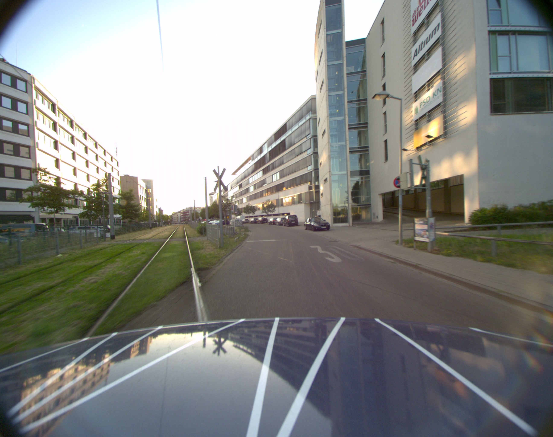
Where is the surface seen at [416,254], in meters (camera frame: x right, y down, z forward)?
(5.34, 1.29, 7.47)

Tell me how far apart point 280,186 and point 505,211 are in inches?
1698

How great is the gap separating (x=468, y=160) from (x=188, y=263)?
17586 millimetres

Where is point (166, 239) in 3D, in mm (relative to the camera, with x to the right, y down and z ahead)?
(-10348, 1750, 18028)

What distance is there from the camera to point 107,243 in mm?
16682

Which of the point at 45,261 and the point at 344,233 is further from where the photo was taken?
the point at 344,233

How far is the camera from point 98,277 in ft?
19.3

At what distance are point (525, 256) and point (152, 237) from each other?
25.6 m

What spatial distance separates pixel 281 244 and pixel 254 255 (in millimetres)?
3942

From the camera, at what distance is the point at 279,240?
46.8 ft

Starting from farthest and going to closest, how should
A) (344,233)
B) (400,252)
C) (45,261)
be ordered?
(344,233) → (45,261) → (400,252)

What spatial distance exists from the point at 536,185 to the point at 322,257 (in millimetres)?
15161

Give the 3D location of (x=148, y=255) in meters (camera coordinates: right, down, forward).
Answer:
(-6.44, 1.72, 9.69)

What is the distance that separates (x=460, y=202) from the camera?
2324 cm

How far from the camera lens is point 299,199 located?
1640 inches

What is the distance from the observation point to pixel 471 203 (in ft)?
41.3

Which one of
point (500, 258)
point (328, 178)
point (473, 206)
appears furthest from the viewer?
point (328, 178)

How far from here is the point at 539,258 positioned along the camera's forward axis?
5.36 m

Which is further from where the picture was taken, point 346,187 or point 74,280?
point 346,187

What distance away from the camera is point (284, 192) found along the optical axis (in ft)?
157

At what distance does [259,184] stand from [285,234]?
46313 mm

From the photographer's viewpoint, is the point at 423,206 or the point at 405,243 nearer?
the point at 405,243

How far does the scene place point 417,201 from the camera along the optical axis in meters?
30.0
